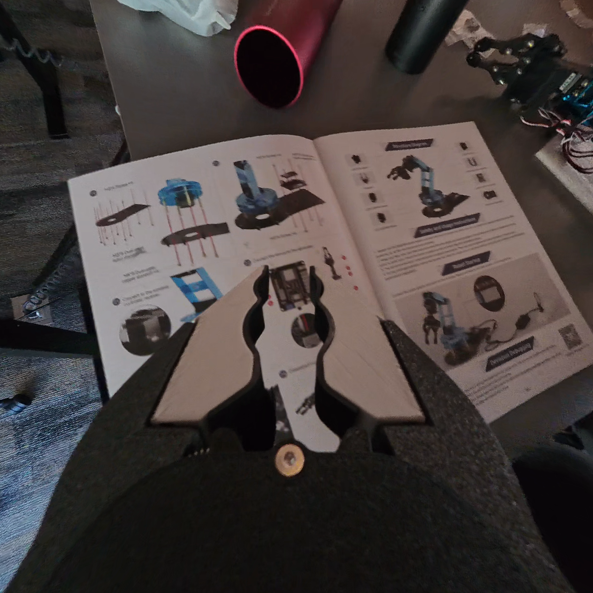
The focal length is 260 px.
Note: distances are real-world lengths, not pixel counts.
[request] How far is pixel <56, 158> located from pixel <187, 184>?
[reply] 1615 mm
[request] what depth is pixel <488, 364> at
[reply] 226 mm
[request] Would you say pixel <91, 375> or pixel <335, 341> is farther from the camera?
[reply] pixel <91, 375>
